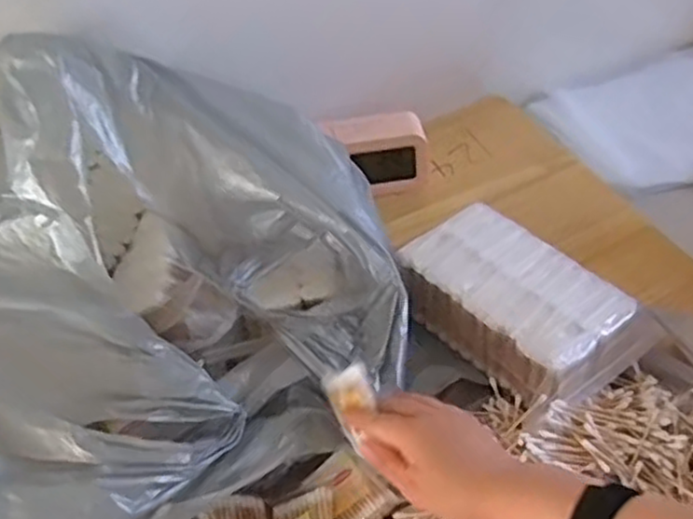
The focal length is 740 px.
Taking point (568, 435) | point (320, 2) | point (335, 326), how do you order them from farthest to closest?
point (320, 2)
point (335, 326)
point (568, 435)

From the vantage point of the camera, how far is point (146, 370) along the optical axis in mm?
588

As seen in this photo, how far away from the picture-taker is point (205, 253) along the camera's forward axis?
708mm

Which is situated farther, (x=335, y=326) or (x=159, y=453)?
(x=335, y=326)

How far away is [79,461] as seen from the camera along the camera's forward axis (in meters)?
0.509

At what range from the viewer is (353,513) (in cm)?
57.4

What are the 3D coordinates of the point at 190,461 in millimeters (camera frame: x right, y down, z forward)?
(-112, 149, 531)

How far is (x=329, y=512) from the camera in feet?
1.899

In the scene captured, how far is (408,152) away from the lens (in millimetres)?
869

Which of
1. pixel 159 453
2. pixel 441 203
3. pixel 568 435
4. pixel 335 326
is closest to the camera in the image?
pixel 159 453

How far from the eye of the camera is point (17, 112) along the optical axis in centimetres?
63.8

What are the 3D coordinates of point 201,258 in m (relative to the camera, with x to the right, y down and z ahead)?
(-0.126, 0.004, 0.687)

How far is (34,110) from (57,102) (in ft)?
0.083

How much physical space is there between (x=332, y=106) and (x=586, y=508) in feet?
2.747

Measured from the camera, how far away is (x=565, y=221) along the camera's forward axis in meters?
0.853

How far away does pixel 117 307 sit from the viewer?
0.636 m

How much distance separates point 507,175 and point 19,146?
528 mm

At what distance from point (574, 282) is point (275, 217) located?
0.277 metres

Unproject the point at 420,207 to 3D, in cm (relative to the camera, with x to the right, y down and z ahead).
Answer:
(9.0, -5.7, 89.0)

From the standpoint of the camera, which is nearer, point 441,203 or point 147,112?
point 147,112

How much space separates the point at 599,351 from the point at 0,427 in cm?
47.0

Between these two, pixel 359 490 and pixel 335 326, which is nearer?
pixel 359 490

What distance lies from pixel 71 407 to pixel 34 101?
9.30 inches
